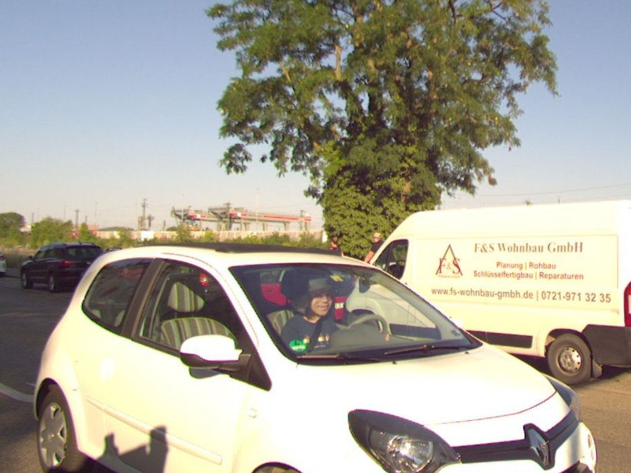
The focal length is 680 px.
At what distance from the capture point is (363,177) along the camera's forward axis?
2199 centimetres

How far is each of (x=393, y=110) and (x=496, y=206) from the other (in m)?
9.06

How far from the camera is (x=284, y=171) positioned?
76.9 feet

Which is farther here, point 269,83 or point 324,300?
point 269,83

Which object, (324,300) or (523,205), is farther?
(523,205)

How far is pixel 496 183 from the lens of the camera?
21.3 meters

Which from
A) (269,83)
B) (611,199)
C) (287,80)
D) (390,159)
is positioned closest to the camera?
(611,199)

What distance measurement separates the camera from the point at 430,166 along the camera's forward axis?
2213 cm

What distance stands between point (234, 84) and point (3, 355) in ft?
47.6

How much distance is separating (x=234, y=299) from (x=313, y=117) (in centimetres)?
1805

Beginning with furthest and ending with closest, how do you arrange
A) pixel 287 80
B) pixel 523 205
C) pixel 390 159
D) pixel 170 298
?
pixel 287 80, pixel 390 159, pixel 523 205, pixel 170 298

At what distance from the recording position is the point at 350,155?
21682mm

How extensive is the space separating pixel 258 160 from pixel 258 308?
20.0 metres

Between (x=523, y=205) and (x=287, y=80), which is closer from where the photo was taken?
(x=523, y=205)

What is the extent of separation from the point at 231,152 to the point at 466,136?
7.62 meters

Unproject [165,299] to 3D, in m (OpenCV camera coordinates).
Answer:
(-0.83, 0.35, 4.14)

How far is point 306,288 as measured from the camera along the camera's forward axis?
4264 millimetres

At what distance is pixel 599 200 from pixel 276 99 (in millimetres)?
16852

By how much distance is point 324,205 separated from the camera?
84.7ft

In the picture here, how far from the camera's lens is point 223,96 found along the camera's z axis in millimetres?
19953

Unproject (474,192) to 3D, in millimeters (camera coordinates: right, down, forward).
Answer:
(5948, -1596, 25088)

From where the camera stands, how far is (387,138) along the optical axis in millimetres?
20804

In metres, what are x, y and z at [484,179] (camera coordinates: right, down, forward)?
(5.49, -1.83, 21.72)
